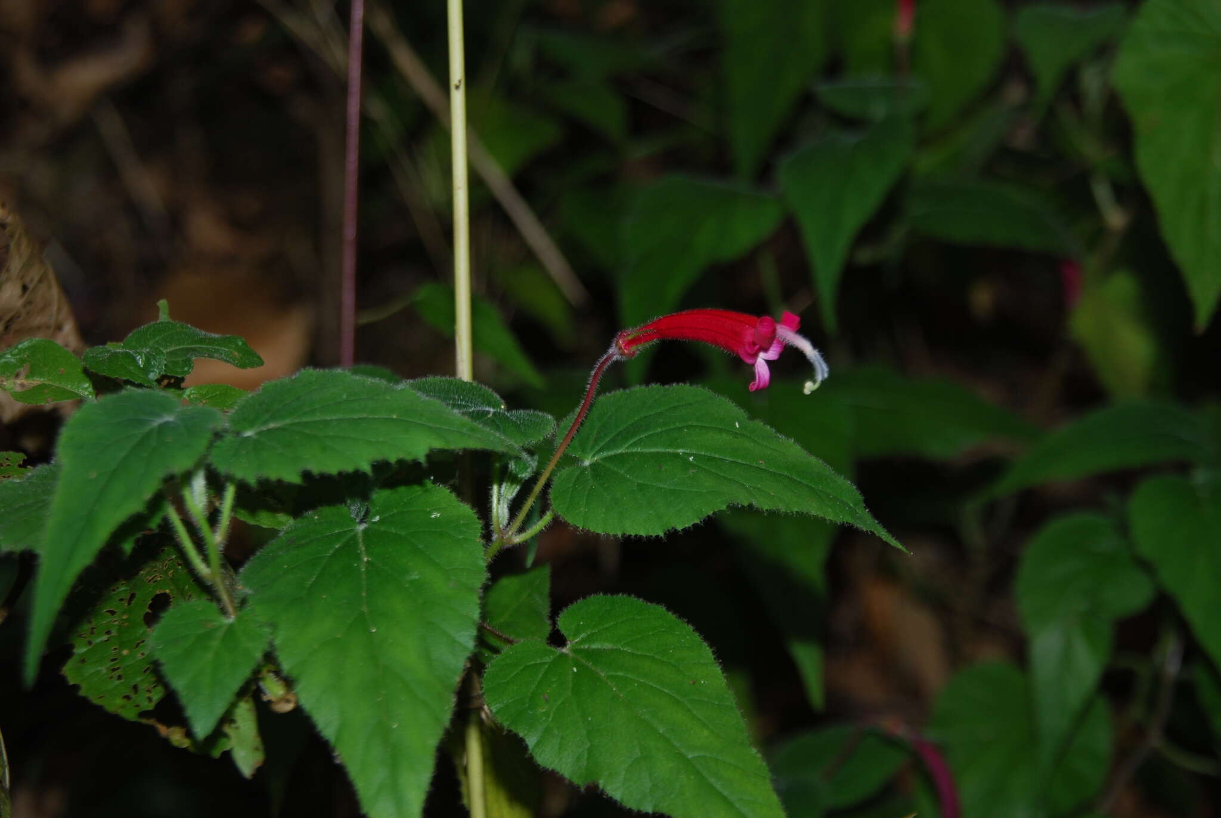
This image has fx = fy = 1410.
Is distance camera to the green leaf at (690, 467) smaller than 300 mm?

Yes.

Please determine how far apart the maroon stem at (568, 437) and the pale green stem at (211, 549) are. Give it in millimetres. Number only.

61

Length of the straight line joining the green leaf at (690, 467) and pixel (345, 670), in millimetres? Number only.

65

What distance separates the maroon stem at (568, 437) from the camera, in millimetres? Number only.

237

